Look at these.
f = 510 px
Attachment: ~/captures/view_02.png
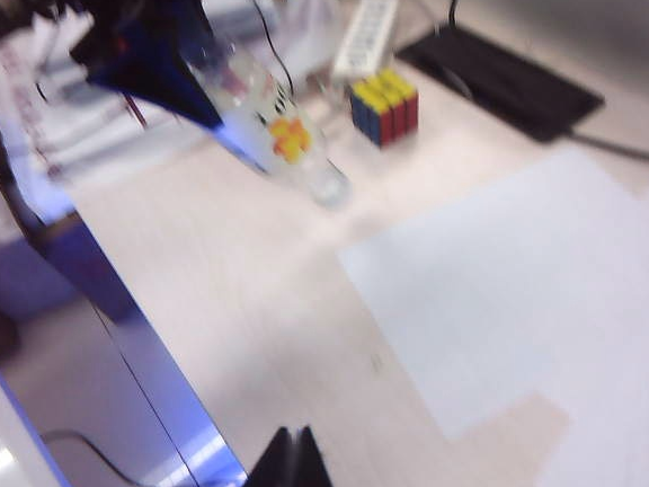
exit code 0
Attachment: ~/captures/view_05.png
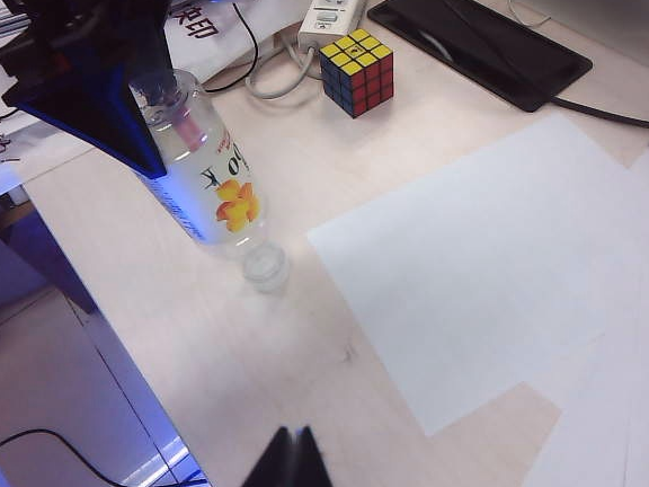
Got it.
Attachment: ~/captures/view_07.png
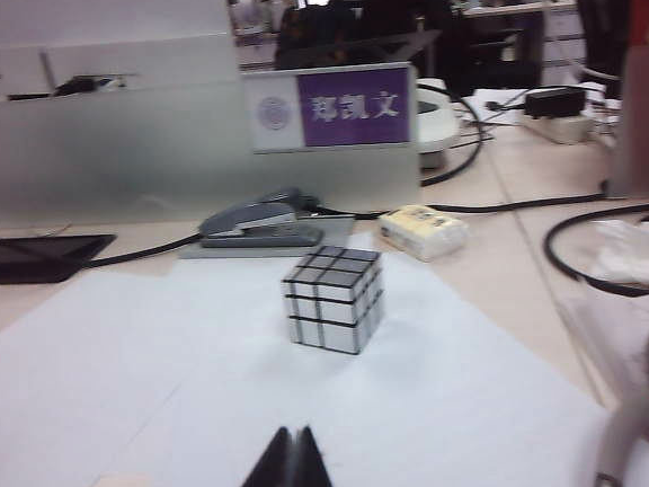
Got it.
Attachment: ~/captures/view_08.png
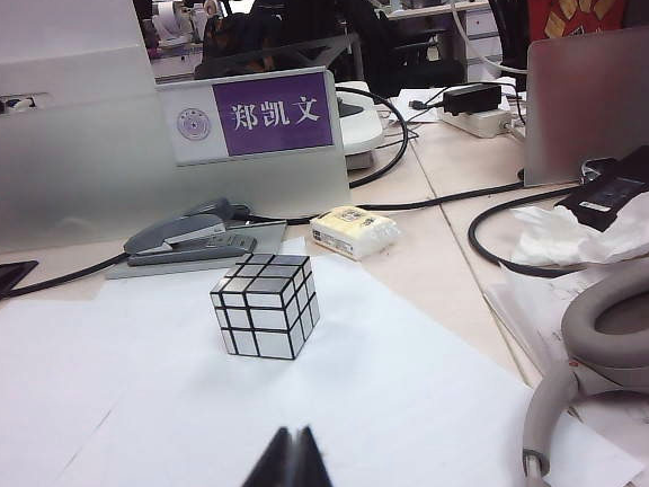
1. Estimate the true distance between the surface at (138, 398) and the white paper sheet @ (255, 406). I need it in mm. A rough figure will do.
90
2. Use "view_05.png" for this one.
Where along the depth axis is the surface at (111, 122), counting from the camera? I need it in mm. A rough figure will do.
275
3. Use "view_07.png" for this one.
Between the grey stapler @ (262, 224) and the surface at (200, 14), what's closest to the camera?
grey stapler @ (262, 224)
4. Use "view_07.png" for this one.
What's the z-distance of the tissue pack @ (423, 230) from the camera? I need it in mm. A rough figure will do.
493
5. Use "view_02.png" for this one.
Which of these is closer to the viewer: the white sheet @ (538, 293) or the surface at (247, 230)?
white sheet @ (538, 293)
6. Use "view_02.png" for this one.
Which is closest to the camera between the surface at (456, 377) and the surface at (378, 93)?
surface at (456, 377)
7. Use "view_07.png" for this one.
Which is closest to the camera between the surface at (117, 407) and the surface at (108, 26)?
surface at (117, 407)
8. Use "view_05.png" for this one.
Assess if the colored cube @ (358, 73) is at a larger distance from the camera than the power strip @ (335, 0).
No
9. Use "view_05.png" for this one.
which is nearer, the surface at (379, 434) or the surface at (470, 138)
surface at (379, 434)
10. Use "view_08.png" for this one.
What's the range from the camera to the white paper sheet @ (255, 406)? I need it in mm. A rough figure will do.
347
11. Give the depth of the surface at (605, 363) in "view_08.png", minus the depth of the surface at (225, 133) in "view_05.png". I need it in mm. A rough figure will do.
-56
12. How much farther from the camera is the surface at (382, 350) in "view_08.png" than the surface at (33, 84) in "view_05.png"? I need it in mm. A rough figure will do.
144
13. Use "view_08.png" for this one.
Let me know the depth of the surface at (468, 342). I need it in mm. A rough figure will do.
371
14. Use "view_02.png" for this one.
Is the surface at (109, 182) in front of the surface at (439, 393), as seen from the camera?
No
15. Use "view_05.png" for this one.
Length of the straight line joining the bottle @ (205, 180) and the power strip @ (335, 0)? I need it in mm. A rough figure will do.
389
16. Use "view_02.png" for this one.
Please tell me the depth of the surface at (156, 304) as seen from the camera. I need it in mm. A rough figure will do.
519
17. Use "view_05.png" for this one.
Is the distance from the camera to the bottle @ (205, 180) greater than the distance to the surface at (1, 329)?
No
